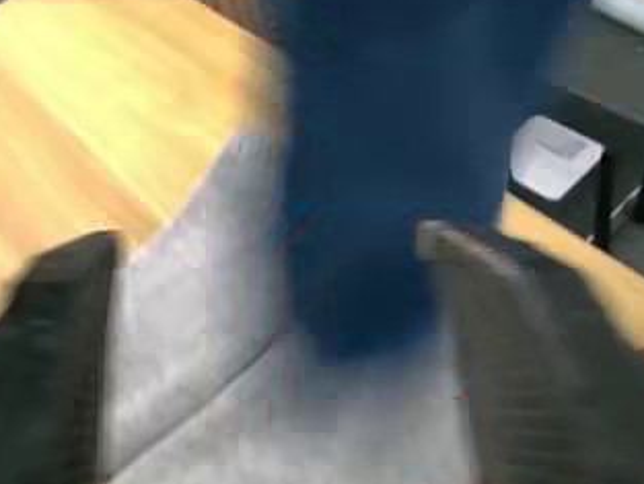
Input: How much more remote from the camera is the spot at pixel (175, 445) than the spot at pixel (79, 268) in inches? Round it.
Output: about 8 in
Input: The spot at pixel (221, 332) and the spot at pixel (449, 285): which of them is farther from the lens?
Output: the spot at pixel (221, 332)
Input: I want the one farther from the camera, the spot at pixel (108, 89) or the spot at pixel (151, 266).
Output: the spot at pixel (108, 89)
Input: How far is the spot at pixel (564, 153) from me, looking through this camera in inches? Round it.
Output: about 41 in
